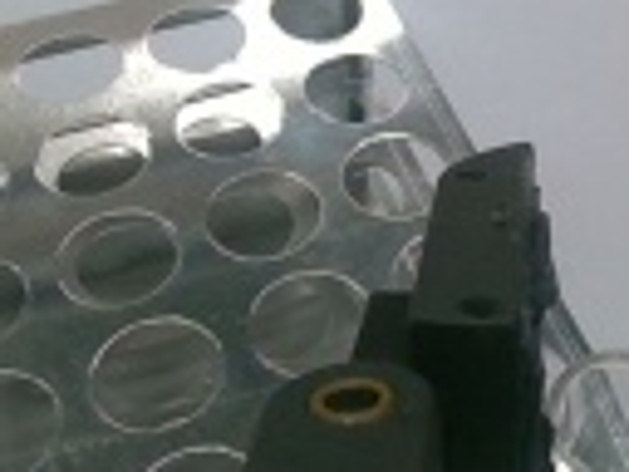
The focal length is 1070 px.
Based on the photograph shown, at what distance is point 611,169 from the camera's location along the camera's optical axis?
275 mm

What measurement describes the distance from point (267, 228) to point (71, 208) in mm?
32

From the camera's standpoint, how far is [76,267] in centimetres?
17.5

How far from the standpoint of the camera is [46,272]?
0.576 feet

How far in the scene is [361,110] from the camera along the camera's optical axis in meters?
0.193

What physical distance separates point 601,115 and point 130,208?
0.507 ft

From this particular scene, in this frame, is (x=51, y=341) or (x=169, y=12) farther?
(x=169, y=12)

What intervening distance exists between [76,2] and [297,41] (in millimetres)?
144

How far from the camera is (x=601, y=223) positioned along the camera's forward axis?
264 mm

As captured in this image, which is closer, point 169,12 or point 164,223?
point 164,223

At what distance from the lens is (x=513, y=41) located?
308mm

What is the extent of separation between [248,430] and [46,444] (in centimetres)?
2.7

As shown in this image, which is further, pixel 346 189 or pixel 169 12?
pixel 169 12

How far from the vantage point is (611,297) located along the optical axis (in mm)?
250

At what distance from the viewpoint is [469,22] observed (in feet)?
1.034

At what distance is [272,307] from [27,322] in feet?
0.119

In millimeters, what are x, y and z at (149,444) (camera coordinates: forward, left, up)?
(155, 22, -29)

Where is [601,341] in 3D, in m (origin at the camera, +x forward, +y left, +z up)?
(0.243, -0.067, -0.025)

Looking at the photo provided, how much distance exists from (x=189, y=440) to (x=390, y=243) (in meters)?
0.044

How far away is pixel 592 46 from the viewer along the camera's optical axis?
1.001 ft

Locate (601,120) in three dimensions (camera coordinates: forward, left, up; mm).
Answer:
(287, -80, 32)
